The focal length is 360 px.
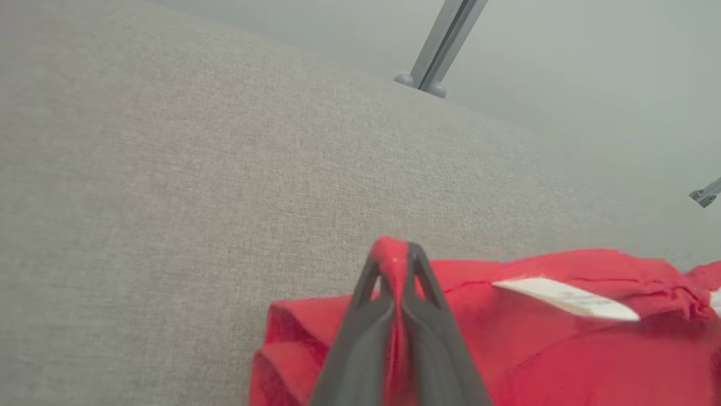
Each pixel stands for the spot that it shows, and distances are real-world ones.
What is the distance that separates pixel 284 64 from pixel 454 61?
17.63 inches

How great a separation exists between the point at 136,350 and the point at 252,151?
0.389ft

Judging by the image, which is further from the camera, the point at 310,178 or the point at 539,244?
the point at 539,244

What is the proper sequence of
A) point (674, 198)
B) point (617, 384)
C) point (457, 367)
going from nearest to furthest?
point (457, 367) → point (617, 384) → point (674, 198)

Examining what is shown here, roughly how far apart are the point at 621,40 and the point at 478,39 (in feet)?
0.91

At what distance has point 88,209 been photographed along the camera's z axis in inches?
6.59

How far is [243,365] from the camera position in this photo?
0.481 ft

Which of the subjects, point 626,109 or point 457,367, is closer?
point 457,367

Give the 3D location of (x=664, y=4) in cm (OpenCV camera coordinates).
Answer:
(53.2, -35.0, 56.8)

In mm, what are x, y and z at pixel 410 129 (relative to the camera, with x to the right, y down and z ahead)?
(42, -62, 303)

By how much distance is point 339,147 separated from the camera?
0.25 metres

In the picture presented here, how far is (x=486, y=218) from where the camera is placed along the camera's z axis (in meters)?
0.26

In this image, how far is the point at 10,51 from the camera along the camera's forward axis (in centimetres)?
21.7

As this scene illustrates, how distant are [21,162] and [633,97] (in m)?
0.94

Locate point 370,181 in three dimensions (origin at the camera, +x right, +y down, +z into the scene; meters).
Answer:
(0.007, -0.014, 0.237)

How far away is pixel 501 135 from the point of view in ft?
1.21

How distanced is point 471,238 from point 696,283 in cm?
15.6

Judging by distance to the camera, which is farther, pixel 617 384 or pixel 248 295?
pixel 617 384

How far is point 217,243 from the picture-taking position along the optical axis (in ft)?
0.58

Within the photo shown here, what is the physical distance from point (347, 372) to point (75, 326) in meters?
0.12

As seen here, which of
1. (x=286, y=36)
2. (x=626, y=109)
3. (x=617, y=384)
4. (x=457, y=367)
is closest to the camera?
(x=457, y=367)

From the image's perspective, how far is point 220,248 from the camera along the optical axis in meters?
0.17

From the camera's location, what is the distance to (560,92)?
2.330 ft
